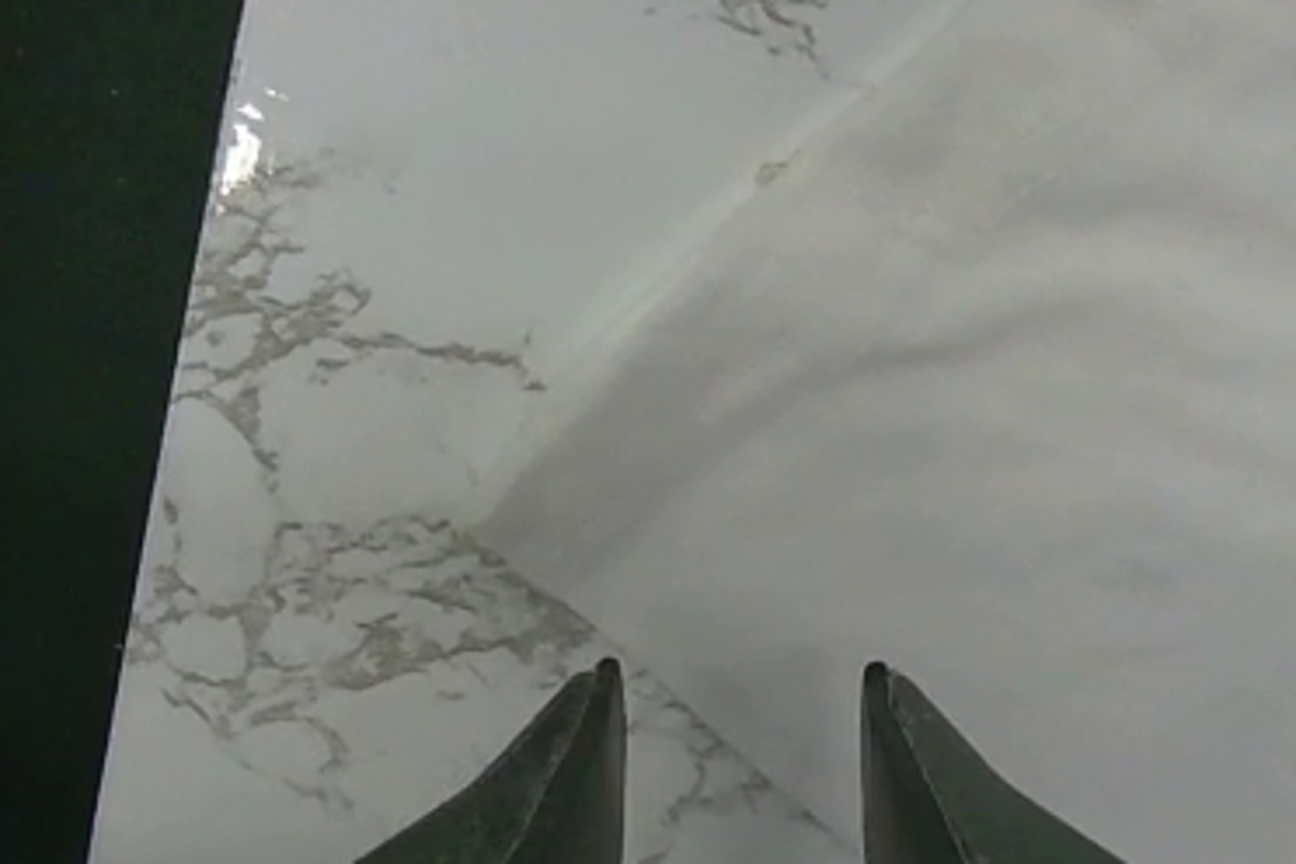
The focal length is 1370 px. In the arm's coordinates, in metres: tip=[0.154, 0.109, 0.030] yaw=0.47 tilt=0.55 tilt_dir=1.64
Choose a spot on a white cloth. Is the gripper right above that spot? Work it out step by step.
White cloth: at (1269, 360)
Where the gripper would land: (698, 643)
Error right in the image: about 0.074 m
Error up in the image: about 0.032 m
Image right, in the arm's axes = (cos(yaw), sin(yaw)) = (cos(0.47), sin(0.47)) = (0.892, 0.453)
Image up, in the arm's axes = (-sin(yaw), cos(yaw)) = (-0.453, 0.892)
Move = error right * image right + error up * image up = 0.074 * (0.892, 0.453) + 0.032 * (-0.453, 0.892) = (0.052, 0.062) m
Goal = tip + move = (0.154, 0.109) + (0.052, 0.062) = (0.206, 0.171) m
Distance to move = sqrt(0.052^2 + 0.062^2) = 0.081 m
Lined up (within 0.02 m)? 0.081 >= 0.02, so no
